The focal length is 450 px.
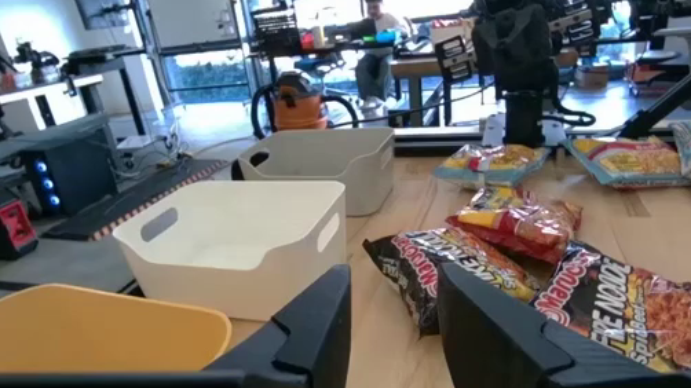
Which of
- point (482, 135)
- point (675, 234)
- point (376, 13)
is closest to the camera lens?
point (675, 234)

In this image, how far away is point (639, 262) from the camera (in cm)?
40.7

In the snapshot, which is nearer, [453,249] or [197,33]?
[453,249]

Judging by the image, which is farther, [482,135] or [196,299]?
[482,135]

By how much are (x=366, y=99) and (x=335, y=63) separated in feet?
1.763

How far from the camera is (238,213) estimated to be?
1.693 ft

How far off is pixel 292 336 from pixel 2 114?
328.7 centimetres

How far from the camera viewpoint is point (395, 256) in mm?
392

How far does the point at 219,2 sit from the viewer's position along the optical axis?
3783mm

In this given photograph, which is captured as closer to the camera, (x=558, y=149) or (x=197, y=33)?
(x=558, y=149)

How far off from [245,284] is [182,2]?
4036 mm

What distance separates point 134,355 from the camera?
31.7 centimetres

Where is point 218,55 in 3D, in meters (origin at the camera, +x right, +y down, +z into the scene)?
(-1.223, -1.327, 4.331)

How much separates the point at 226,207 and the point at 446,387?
323 mm

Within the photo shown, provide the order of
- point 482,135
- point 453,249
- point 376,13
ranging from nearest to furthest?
point 453,249, point 482,135, point 376,13

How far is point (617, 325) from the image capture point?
277 mm

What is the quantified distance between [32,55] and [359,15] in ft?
7.899

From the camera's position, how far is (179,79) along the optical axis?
14.621ft

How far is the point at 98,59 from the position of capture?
3205 millimetres

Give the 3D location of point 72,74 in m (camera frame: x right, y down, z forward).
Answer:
(-1.863, -0.811, 3.063)

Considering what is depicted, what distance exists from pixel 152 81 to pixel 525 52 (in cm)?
387.4

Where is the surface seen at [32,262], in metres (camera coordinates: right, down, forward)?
(-1.658, 0.362, 2.348)

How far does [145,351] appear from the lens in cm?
31.1
